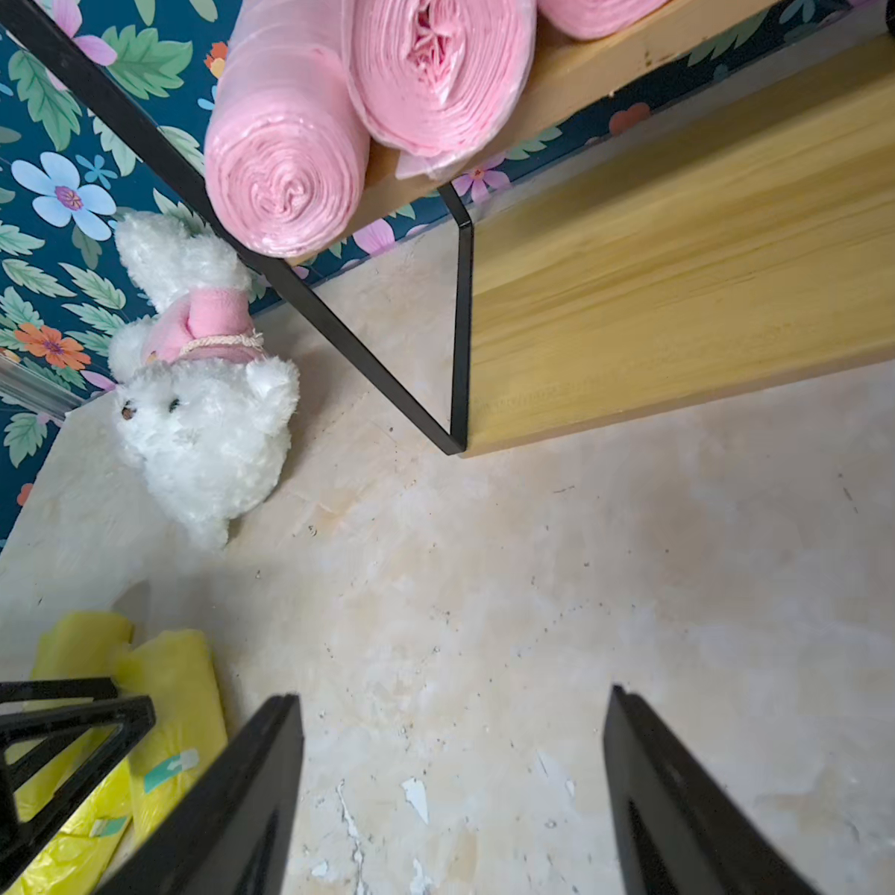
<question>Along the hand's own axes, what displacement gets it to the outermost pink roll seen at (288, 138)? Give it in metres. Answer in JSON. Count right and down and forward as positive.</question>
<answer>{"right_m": -0.046, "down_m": -0.095, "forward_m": 0.091}</answer>
